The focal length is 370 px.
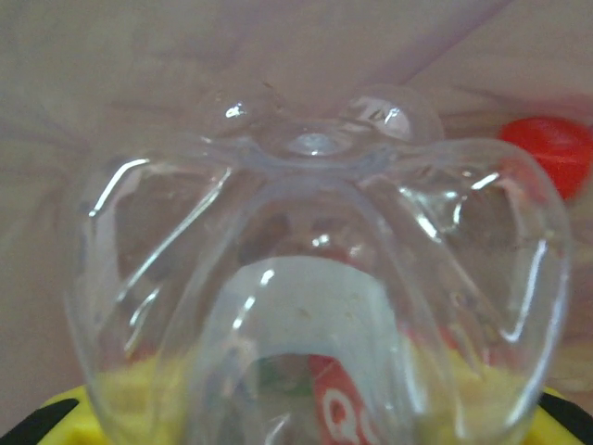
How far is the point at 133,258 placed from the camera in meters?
0.318

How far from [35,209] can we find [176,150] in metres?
0.144

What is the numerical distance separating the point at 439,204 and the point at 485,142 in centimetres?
7.1

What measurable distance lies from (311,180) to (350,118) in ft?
0.236

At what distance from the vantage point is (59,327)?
1.046 feet

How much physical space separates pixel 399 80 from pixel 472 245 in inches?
6.39

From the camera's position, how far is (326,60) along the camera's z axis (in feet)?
1.113

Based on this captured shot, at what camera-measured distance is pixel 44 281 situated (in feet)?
1.069

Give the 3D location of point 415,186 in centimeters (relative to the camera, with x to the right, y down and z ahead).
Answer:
(10.4, -3.1, 31.8)

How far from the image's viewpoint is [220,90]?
339 mm

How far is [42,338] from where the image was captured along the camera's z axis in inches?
12.65

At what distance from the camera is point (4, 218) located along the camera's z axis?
33.8cm

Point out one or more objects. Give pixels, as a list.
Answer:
- bottle [315,278]

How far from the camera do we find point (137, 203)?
1.066 ft

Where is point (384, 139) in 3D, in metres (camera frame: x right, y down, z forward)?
(0.079, -0.074, 0.328)
